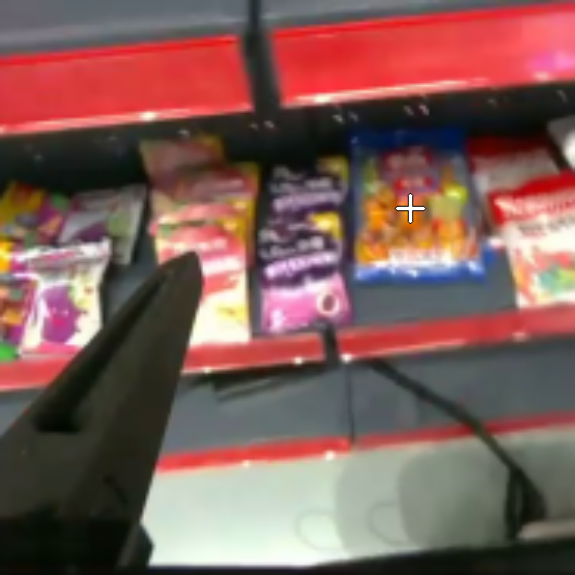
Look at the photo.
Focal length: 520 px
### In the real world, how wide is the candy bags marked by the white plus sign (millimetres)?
156 millimeters

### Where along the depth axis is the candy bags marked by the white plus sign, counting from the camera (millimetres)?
652 millimeters

